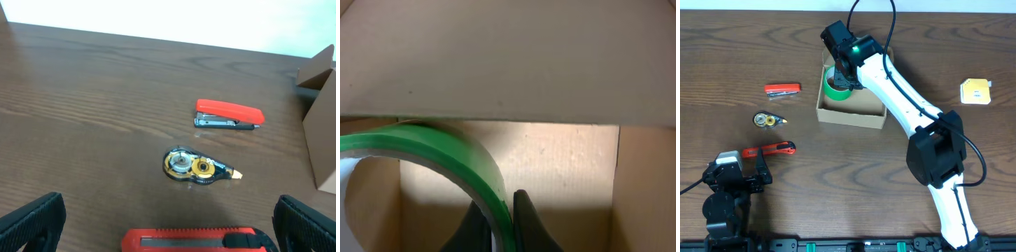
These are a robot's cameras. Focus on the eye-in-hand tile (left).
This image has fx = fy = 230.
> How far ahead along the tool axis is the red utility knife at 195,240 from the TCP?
75mm.
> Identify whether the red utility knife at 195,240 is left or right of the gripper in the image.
Right.
